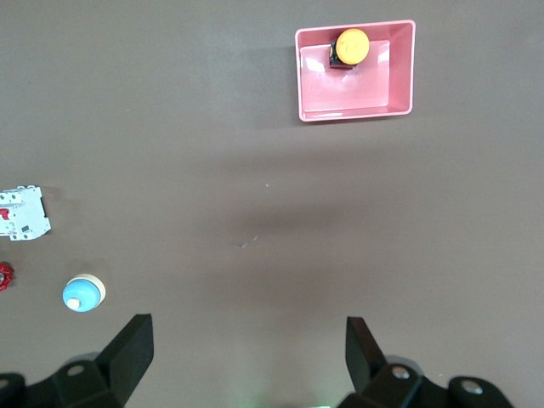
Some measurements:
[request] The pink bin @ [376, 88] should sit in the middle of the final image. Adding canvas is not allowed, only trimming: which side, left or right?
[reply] left
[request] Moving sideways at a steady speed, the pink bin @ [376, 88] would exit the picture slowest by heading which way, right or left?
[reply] left
